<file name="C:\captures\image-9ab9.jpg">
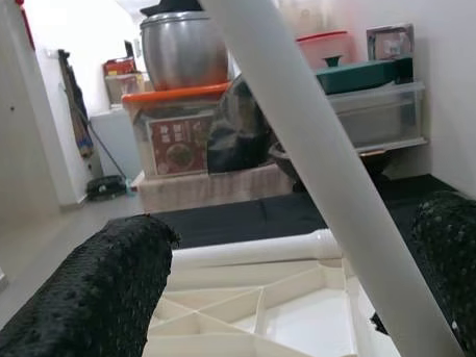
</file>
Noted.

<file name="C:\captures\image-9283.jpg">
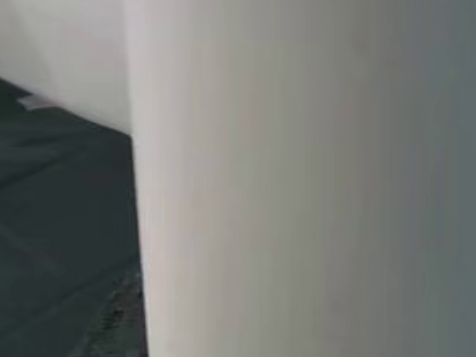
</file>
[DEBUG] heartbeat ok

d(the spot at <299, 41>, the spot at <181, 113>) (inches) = 0.5
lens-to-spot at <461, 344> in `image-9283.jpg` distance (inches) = 2.2
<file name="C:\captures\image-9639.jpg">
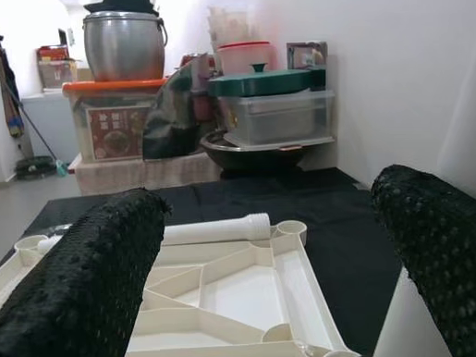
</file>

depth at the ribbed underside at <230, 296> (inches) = 19.7
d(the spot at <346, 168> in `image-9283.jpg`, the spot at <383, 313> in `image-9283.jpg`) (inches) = 0.5
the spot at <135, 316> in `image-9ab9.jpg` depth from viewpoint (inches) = 2.9
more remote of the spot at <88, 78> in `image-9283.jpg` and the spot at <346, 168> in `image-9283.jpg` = spot at <88, 78> in `image-9283.jpg`
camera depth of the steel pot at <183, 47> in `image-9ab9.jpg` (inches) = 44.4
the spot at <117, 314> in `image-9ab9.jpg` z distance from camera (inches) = 2.8
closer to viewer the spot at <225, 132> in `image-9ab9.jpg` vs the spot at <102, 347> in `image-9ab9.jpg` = spot at <102, 347> in `image-9ab9.jpg`
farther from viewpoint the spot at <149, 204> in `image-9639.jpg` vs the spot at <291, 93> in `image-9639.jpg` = spot at <291, 93> in `image-9639.jpg`
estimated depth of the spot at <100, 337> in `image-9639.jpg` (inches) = 2.6
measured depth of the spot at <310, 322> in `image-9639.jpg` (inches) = 16.9
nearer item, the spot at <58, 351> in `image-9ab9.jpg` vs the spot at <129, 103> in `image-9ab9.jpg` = spot at <58, 351> in `image-9ab9.jpg`
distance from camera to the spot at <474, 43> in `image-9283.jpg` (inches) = 1.8
